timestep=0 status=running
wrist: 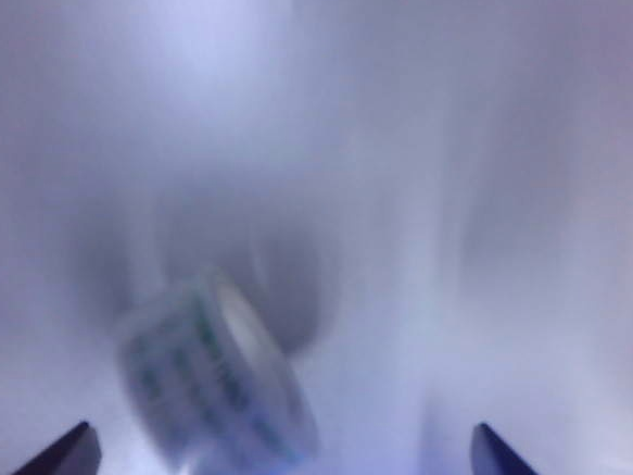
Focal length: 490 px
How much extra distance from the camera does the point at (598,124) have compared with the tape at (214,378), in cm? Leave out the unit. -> 4.1
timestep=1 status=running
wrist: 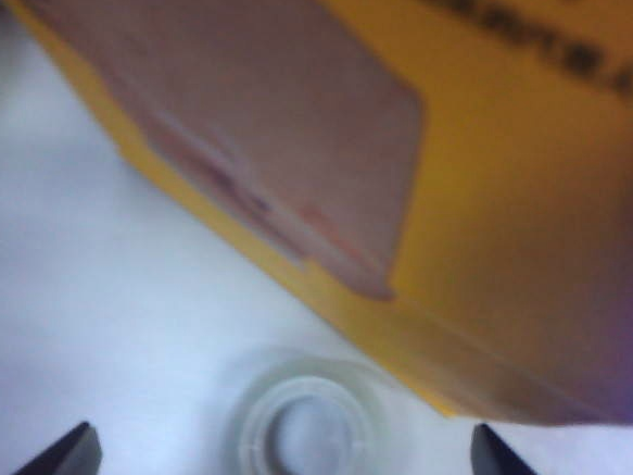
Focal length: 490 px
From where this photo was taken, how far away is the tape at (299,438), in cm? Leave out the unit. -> 15.2
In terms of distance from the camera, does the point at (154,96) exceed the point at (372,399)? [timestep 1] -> No.
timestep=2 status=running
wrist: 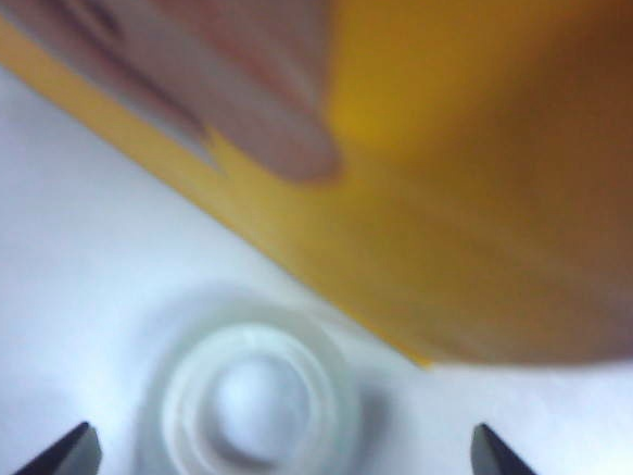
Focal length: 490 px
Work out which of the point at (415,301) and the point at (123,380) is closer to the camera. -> point at (415,301)
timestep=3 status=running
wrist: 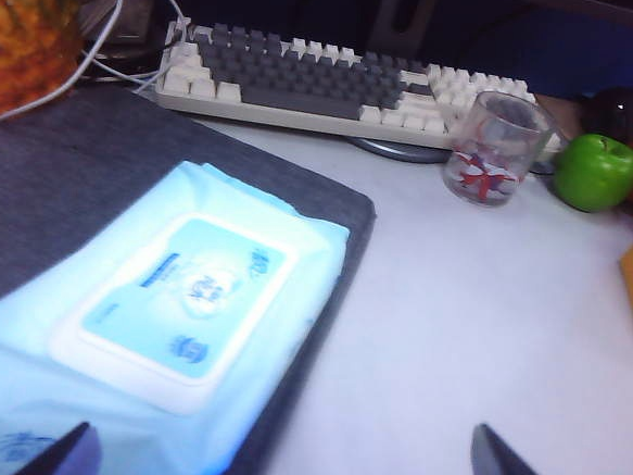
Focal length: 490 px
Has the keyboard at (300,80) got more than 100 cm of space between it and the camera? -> No.
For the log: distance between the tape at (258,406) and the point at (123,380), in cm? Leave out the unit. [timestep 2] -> 3.4
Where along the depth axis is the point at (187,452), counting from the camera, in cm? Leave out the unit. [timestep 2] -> 12.0
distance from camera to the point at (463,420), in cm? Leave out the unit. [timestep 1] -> 15.3
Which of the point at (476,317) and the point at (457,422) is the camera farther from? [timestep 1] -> point at (457,422)
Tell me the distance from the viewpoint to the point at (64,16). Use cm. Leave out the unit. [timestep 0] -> 11.3
